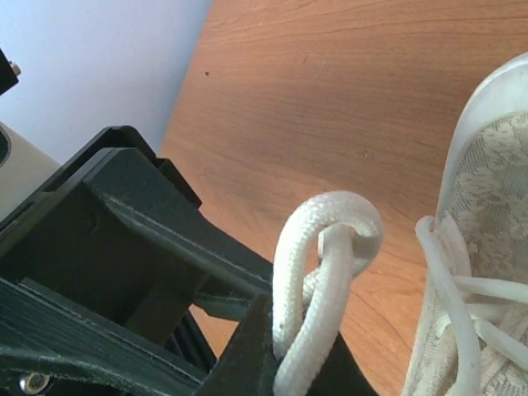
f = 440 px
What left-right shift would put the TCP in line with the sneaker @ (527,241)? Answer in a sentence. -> The lateral move that lines the hand up with the sneaker @ (527,241) is 0.093 m to the right.
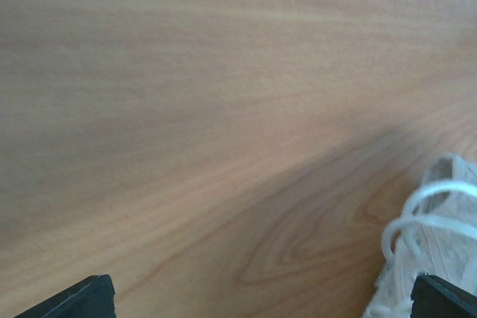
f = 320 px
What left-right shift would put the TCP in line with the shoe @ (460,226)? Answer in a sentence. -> The lateral move that lines the hand up with the shoe @ (460,226) is 0.103 m to the right.
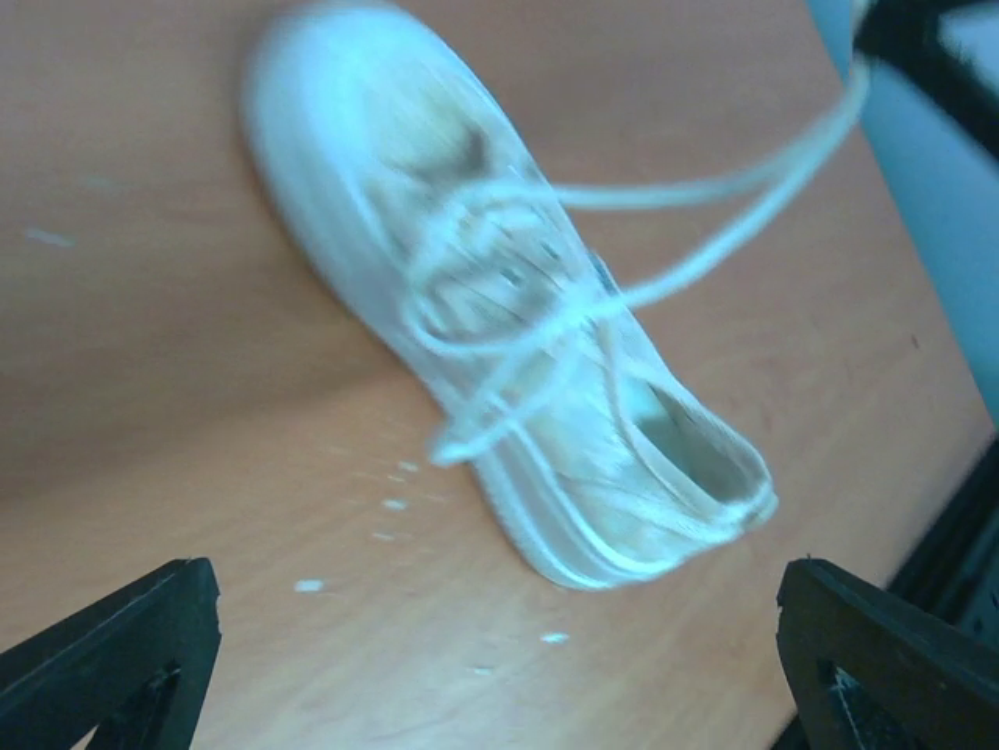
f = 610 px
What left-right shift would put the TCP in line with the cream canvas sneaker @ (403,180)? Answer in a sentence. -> The lateral move that lines the hand up with the cream canvas sneaker @ (403,180) is 0.032 m to the left.
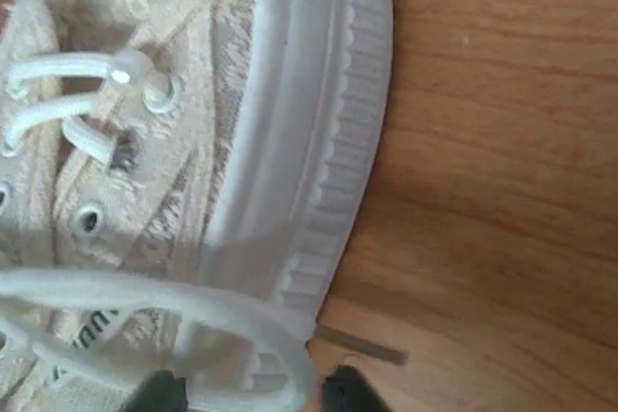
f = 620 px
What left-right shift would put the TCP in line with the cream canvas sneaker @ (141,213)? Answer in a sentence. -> The lateral move that lines the hand up with the cream canvas sneaker @ (141,213) is 0.022 m to the left.
